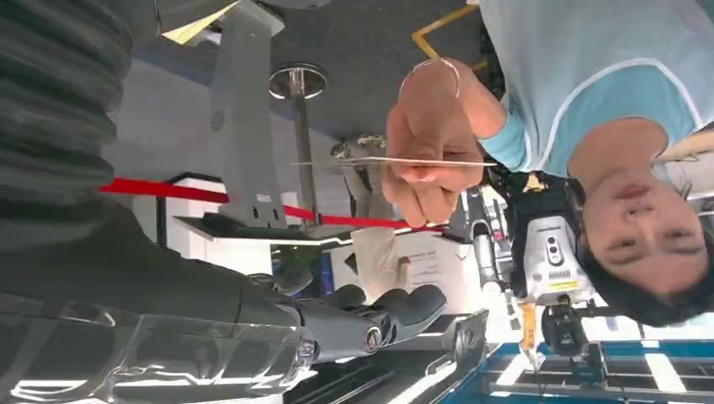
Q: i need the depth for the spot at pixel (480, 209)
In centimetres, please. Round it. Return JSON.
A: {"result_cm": 185}
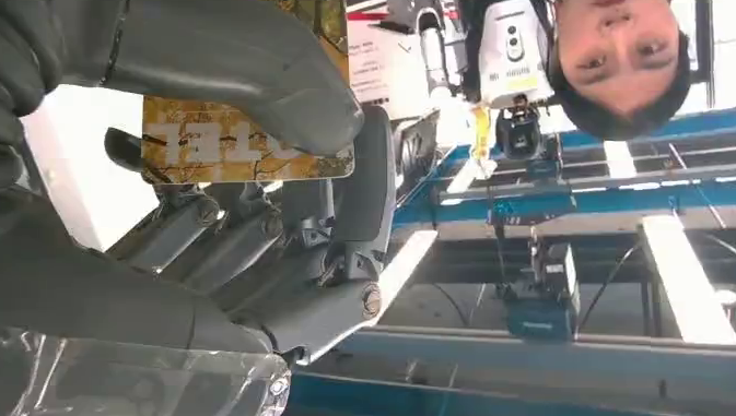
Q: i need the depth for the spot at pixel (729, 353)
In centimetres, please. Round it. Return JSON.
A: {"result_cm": 199}
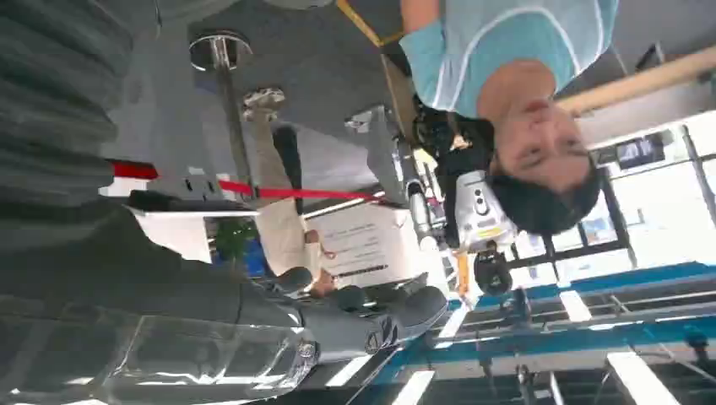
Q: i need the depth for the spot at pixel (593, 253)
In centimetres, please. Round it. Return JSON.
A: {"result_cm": 711}
